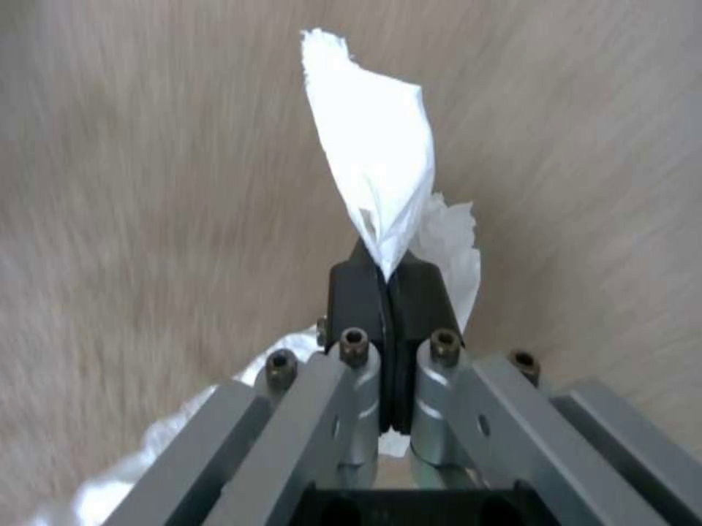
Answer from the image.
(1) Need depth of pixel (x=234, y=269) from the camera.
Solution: about 0.139 metres
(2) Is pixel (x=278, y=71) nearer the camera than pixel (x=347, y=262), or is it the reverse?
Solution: pixel (x=347, y=262)
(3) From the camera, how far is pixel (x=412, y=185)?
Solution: about 0.119 metres
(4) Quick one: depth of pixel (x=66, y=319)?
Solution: about 0.132 metres
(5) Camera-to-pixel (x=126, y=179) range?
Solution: about 0.139 metres
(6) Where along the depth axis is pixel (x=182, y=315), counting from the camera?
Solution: about 0.137 metres
